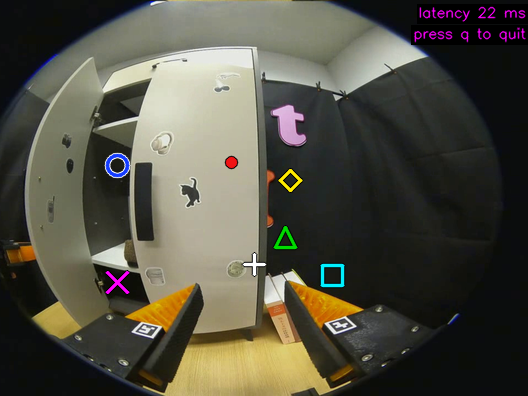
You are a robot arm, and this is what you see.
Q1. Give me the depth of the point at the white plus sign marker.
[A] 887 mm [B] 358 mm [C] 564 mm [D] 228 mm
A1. B

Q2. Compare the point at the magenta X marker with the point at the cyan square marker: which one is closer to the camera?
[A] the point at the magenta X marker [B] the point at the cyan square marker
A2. A

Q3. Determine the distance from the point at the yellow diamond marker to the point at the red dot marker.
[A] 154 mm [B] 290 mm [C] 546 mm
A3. C

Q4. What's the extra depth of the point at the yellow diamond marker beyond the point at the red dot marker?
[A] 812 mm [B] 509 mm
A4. B

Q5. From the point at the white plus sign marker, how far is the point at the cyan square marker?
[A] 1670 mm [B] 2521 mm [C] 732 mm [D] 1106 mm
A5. C

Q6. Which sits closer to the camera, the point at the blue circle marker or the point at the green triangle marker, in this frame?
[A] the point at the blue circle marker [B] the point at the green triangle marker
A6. A

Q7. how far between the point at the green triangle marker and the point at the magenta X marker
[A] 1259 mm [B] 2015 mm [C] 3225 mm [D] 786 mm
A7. D

